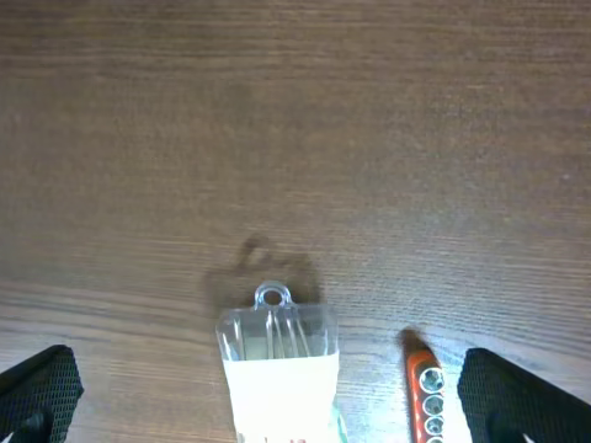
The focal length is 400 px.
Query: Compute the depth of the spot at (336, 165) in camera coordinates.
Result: roughly 24.2 cm
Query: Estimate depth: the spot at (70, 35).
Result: roughly 23.1 cm
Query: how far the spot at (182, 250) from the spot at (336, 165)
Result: roughly 11.0 cm
